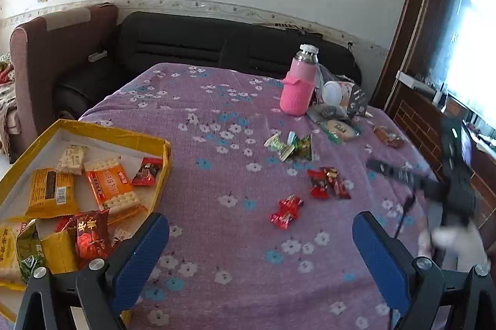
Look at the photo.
Looking at this photo, which side of the pink knit-sleeved bottle at column 300, row 84 holds the small red cartoon-printed snack packet at column 91, row 225, right or left?
[A] left [B] right
A
Was the camera aimed too far right to have the yellow box at column 116, row 141 centred?
[A] yes [B] no
A
Would a hand coming straight in from the right edge of the frame pass the pink knit-sleeved bottle at column 300, row 84's horizontal position before reaching the small red cartoon-printed snack packet at column 91, row 225's?
[A] yes [B] no
A
Of two statements, 'the yellow box at column 116, row 141 is left of the centre' and 'the yellow box at column 116, row 141 is right of the centre', which is false, the second or the first?
[A] the first [B] the second
B
